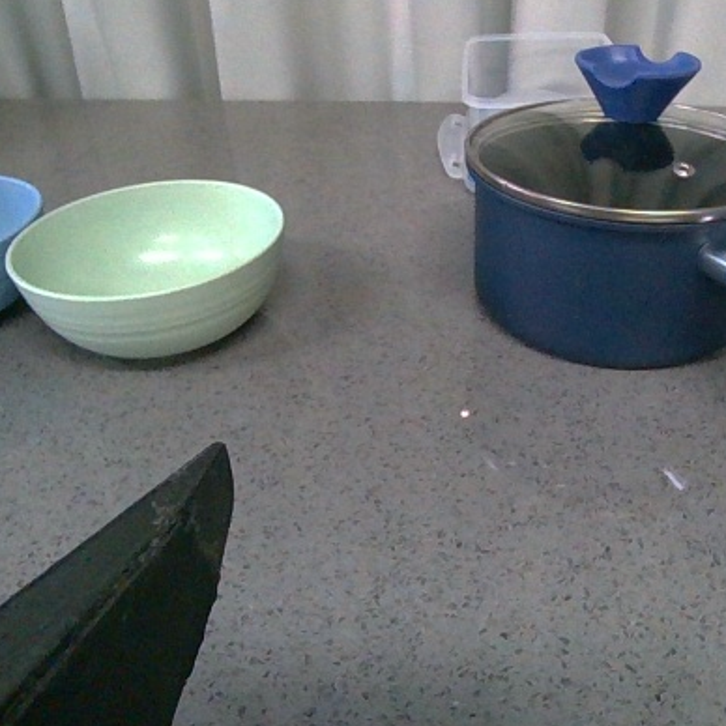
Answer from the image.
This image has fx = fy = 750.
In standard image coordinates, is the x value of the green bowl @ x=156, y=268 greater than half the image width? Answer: no
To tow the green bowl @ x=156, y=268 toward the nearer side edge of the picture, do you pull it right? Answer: no
